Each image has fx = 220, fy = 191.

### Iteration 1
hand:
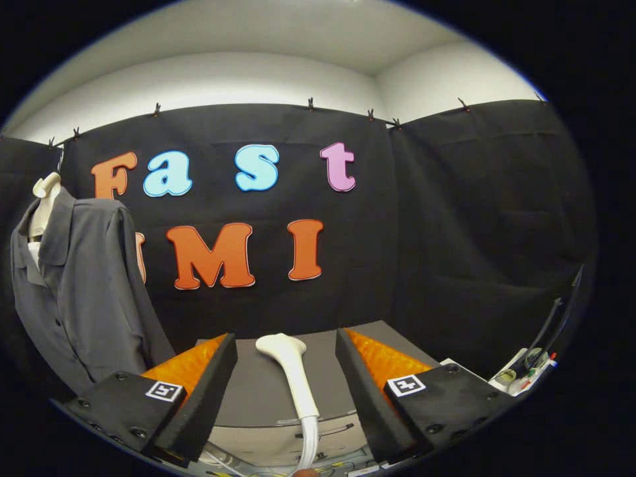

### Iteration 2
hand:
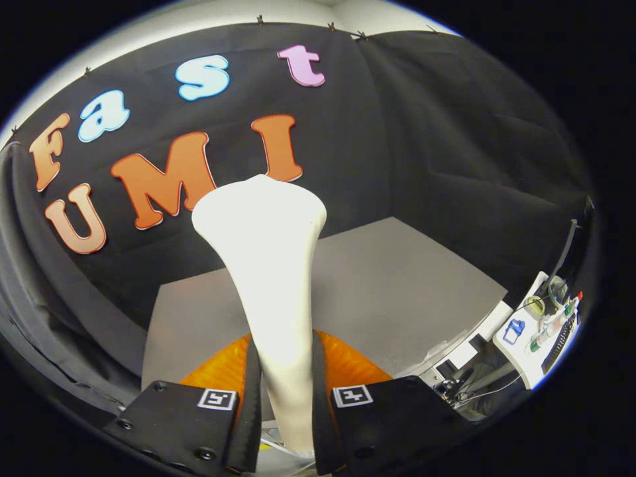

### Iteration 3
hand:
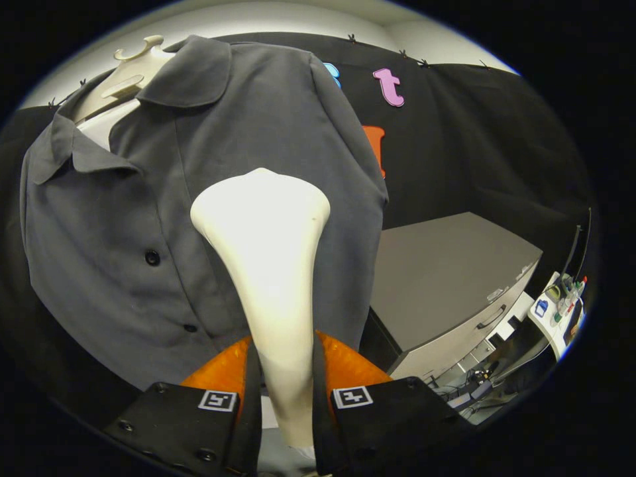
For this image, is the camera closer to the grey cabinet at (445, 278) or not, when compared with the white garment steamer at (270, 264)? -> No
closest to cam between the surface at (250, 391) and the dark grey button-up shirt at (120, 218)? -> The surface at (250, 391)
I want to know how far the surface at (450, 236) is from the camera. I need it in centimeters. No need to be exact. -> 45 cm
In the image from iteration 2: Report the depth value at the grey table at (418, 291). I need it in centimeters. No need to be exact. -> 27 cm
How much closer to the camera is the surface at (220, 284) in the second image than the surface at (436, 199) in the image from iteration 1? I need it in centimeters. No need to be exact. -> 71 cm
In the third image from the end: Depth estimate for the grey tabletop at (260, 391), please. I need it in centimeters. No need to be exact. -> 28 cm
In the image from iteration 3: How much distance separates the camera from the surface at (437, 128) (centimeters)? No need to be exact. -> 105 cm
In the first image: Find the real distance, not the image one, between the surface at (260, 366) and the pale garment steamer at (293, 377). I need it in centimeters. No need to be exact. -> 9 cm
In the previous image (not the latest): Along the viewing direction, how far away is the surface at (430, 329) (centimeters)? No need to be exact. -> 22 cm
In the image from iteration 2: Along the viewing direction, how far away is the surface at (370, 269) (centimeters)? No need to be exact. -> 32 cm
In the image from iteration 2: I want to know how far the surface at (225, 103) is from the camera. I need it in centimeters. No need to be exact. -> 60 cm
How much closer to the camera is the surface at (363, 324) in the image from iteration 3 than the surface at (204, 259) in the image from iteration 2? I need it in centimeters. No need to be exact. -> 53 cm
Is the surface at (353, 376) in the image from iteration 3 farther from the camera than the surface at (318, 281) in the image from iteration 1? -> No
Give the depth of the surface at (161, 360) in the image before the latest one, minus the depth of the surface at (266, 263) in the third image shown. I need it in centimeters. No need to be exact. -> 8 cm
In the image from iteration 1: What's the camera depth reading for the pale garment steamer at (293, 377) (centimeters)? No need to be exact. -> 31 cm
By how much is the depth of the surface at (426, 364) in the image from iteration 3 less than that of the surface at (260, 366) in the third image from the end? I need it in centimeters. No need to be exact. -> 6 cm
